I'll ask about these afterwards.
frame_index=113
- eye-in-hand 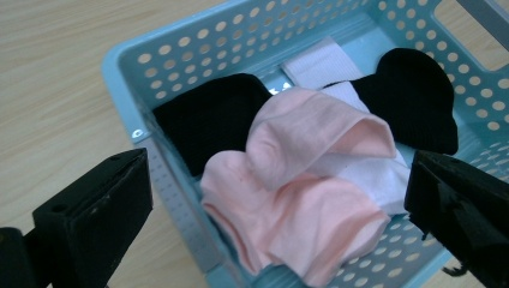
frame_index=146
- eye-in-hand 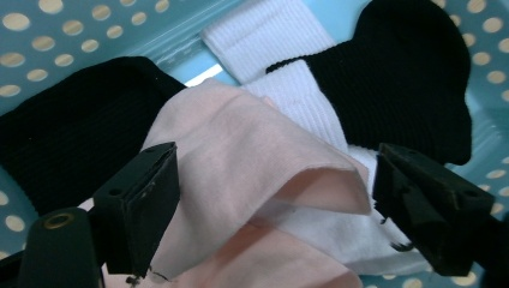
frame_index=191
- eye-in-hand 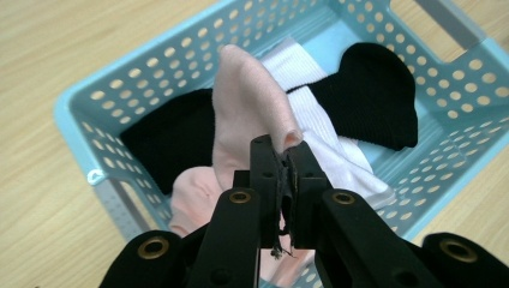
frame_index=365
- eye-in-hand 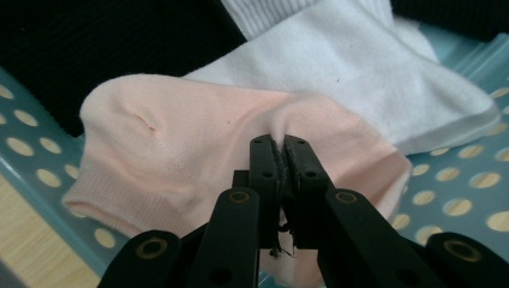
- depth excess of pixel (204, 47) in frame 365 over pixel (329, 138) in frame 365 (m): 0.028
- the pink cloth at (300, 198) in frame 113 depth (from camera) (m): 0.196
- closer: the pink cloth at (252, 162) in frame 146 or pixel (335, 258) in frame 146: pink cloth at (252, 162) in frame 146
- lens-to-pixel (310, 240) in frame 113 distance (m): 0.186
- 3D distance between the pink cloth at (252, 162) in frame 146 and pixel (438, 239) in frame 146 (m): 0.057
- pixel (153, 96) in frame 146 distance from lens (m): 0.144
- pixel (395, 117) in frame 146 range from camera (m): 0.151
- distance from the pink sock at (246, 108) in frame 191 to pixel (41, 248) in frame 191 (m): 0.225
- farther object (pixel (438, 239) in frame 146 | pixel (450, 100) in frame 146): pixel (450, 100) in frame 146
